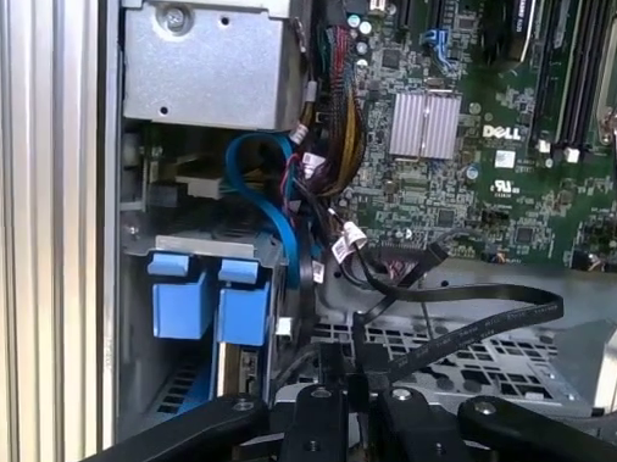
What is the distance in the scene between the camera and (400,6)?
30.7cm

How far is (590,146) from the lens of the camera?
31.5 centimetres

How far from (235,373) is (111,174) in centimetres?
10.8

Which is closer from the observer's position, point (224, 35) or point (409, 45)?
point (224, 35)

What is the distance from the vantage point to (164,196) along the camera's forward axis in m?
0.225

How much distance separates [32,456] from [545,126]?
0.481 meters

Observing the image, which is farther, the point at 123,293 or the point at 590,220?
the point at 590,220

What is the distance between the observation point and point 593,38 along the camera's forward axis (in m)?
0.305

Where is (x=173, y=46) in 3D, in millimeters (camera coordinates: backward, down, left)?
(-186, -72, 53)

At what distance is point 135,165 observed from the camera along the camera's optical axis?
216 mm

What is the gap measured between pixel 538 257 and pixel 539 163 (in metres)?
0.068

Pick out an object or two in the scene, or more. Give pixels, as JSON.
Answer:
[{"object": "black flat wire", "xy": [493, 322]}]

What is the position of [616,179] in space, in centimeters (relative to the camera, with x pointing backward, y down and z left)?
(-33.0, -3.6, -21.4)

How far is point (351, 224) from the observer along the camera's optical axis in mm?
339

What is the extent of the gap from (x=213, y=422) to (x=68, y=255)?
1.051 ft

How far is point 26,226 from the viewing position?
0.373 metres

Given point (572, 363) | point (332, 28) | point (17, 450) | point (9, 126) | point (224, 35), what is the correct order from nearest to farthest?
1. point (224, 35)
2. point (332, 28)
3. point (572, 363)
4. point (9, 126)
5. point (17, 450)

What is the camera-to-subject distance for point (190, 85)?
18.9cm
